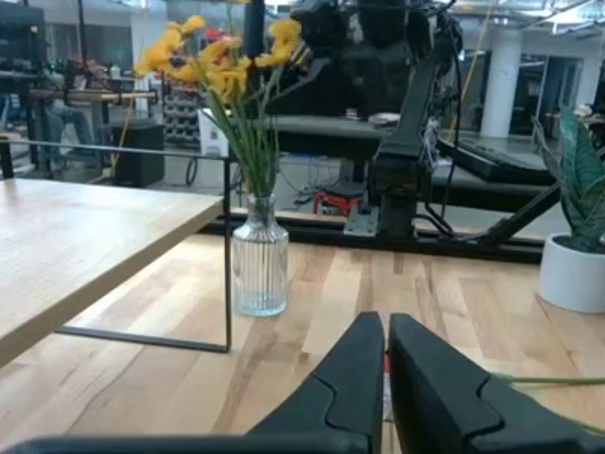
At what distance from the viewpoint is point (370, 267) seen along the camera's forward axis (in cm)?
71.1

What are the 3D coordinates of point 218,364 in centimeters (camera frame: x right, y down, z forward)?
(-7.9, 13.0, 46.3)

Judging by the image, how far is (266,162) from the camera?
51.0cm

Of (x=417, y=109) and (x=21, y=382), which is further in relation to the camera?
(x=417, y=109)

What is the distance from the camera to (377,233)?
0.793 m

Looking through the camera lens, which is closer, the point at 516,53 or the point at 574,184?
the point at 574,184

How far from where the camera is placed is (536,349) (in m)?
0.502

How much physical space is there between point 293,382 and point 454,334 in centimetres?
20.2

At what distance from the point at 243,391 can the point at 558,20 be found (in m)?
3.824

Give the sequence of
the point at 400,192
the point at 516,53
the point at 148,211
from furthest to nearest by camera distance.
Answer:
the point at 516,53 → the point at 400,192 → the point at 148,211

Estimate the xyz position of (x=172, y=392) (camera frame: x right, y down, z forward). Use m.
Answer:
(-0.109, 0.141, 0.416)

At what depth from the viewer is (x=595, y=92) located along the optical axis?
3420 mm

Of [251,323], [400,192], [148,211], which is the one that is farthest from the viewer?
[400,192]

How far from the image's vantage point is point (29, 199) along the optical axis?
15.87 inches

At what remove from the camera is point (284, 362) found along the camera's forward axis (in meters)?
0.466

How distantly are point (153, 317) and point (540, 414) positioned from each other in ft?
1.756

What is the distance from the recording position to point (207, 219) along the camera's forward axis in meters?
0.407

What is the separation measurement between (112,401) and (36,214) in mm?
162

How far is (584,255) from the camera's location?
0.575 meters

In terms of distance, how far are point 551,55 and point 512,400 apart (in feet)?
12.989

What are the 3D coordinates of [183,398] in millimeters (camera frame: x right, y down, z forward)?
(-98, 143, 408)

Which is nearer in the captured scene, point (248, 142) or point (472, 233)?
point (248, 142)

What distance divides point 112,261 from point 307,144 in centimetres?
87.4
